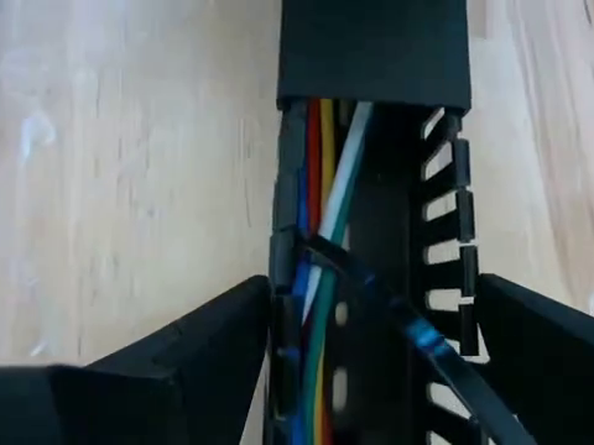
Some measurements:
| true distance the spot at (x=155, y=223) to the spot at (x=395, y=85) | 8.6 cm. |
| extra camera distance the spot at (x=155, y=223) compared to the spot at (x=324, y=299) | 2.9 cm. |
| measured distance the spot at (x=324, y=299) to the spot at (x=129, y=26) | 11.8 cm. |
